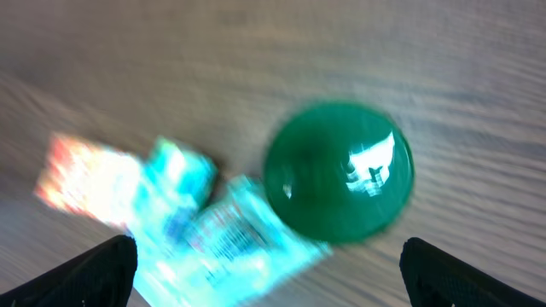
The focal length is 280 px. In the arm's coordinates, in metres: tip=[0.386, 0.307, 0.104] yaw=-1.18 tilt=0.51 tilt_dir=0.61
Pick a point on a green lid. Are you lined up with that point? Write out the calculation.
Green lid: pixel (338, 171)
Going straight down, the gripper lands at: (288, 209)
Offset right in the image ≈ 0.026 m
Offset up in the image ≈ 0.028 m
Image right, in the arm's axes = (cos(yaw), sin(yaw)) = (cos(-1.18), sin(-1.18)) = (0.381, -0.925)
Image up, in the arm's axes = (-sin(yaw), cos(yaw)) = (0.925, 0.381)
Move = offset right × image right + offset up × image up = 0.026 × (0.381, -0.925) + 0.028 × (0.925, 0.381) = (0.036, -0.013) m
Target = tip + move = (0.386, 0.307) + (0.036, -0.013) = (0.422, 0.294) m
Length of the move = √(0.036² + (-0.013)²) = 0.038 m
Lined up (within 0.02 m)? 0.038 ≥ 0.02, so no
